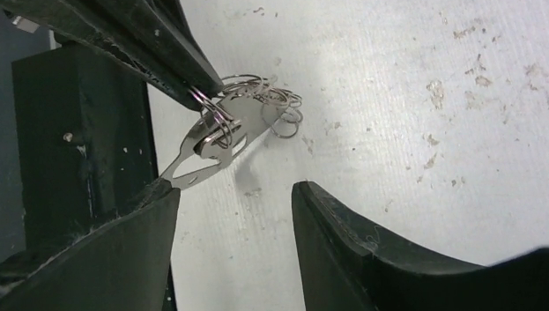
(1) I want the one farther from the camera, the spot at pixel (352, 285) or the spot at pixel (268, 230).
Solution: As for the spot at pixel (352, 285) and the spot at pixel (268, 230), the farther away is the spot at pixel (268, 230).
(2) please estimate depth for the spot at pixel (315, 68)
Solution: The spot at pixel (315, 68) appears at a camera distance of 30.5 cm.
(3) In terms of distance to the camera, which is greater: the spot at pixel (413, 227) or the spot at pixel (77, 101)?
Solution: From the camera's viewpoint, the farther of the spot at pixel (413, 227) and the spot at pixel (77, 101) is the spot at pixel (77, 101).
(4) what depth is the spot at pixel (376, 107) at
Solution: The camera is separated from the spot at pixel (376, 107) by 29.6 cm.
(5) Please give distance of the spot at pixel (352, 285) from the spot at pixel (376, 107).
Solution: Going straight from the spot at pixel (352, 285) to the spot at pixel (376, 107) covers 24.1 cm.
